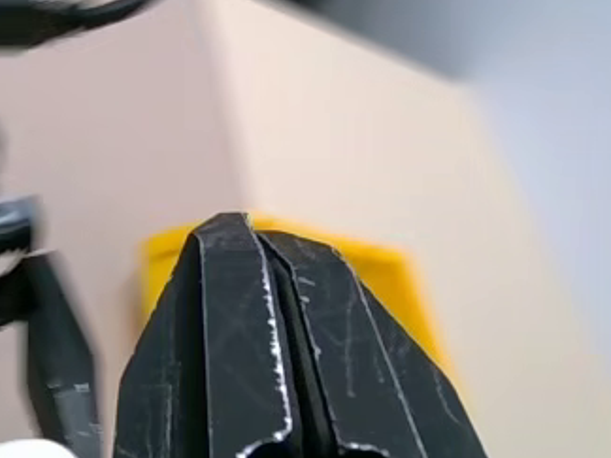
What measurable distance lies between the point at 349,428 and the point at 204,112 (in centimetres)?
54.8

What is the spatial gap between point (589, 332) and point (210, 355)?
2.425 ft

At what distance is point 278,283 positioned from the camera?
0.076m

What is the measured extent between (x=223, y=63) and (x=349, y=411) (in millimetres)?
623

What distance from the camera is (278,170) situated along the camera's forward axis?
60.6 cm

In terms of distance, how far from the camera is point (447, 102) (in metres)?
0.920

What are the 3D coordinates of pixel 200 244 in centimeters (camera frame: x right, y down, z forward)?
(-1.1, 0.2, 7.9)

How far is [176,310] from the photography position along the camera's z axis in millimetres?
71

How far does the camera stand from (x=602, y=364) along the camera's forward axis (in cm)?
72.9

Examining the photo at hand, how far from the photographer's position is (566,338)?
0.730m

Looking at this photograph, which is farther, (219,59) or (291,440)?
(219,59)

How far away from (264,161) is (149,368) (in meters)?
0.542

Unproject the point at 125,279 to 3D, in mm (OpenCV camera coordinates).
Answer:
(-103, 29, 418)

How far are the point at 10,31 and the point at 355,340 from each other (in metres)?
0.163

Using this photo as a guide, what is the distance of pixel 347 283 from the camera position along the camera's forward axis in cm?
7.6

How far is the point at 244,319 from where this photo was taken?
6.8cm

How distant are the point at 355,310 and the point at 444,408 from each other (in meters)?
0.012

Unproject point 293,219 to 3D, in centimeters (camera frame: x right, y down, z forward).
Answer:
(-1.1, -0.7, 57.5)

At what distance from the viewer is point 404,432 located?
2.47 inches
